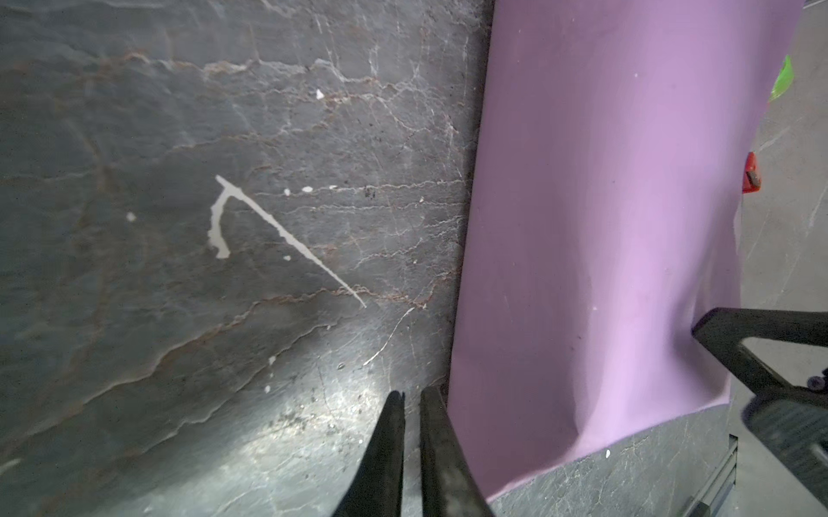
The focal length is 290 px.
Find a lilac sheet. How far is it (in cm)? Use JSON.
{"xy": [628, 90], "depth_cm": 10.0}
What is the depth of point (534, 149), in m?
0.117
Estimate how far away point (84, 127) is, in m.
0.079
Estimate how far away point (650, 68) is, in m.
0.100
